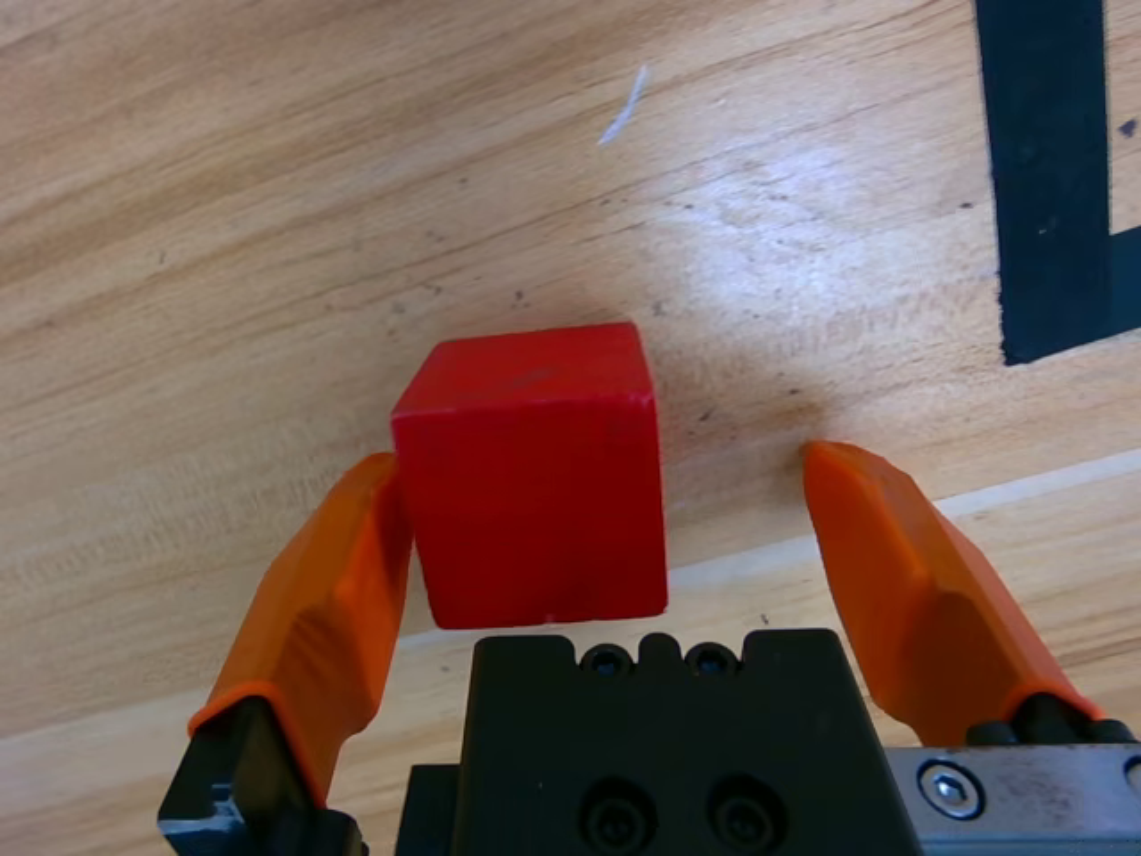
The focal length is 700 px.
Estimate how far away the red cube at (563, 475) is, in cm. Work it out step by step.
Physical span ≈ 3.9 cm
Edges: (403, 490), (659, 467)
Apparent span = sqrt((659 - 403)^2 + (490 - 467)^2) = 257 px
Depth = focal length * physical span / apparent span = 700 * 3.9 / 257 = 10.6 cm
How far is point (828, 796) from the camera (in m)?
0.064
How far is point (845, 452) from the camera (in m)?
0.134
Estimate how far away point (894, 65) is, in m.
0.118
